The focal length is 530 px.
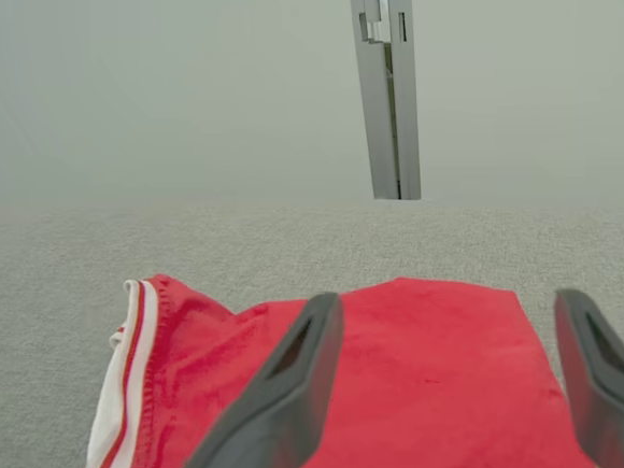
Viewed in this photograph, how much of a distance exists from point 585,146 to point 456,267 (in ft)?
1.472

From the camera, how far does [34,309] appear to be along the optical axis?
395 millimetres

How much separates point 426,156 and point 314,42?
0.717 ft

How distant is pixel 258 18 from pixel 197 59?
0.383 ft

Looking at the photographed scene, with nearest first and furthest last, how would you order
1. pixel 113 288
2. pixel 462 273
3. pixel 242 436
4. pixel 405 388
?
pixel 242 436 < pixel 405 388 < pixel 462 273 < pixel 113 288

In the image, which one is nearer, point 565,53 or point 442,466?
point 442,466

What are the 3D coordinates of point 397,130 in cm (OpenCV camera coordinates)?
(12.5, -15.0, 77.7)

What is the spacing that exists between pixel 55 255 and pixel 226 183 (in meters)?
0.455

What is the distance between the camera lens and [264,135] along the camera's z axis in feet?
2.782

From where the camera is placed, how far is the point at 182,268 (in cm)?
41.1

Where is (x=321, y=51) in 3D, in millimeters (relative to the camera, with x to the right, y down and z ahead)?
(16, -250, 758)

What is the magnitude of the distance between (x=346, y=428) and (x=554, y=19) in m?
0.613

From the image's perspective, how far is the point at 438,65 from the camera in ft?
2.330

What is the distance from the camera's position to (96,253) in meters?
0.460

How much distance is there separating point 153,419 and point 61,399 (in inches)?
3.68

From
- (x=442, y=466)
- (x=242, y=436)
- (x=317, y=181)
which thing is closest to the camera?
(x=242, y=436)

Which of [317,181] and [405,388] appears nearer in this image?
[405,388]

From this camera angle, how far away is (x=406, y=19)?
69.9 cm

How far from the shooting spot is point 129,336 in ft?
0.870

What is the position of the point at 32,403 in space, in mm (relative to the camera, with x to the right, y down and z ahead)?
(-144, 90, 308)

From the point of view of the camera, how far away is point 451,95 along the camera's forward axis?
0.720 meters

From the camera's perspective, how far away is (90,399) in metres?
0.302

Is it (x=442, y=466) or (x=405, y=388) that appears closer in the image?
(x=442, y=466)
